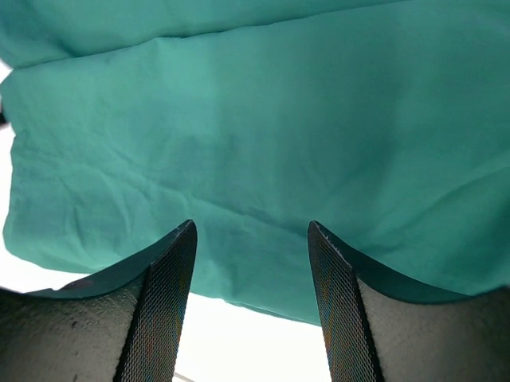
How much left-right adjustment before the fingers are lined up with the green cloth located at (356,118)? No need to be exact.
Right: 0.07 m
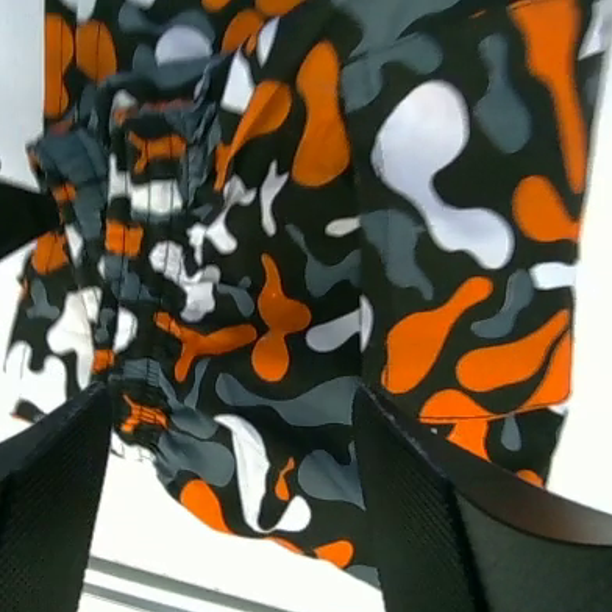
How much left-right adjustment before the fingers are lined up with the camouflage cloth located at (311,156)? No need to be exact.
Right: 0.03 m
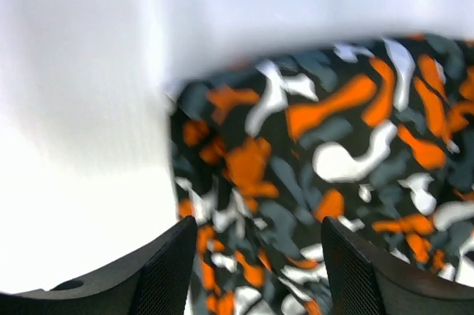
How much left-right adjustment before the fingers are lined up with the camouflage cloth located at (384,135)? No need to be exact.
Right: 0.08 m
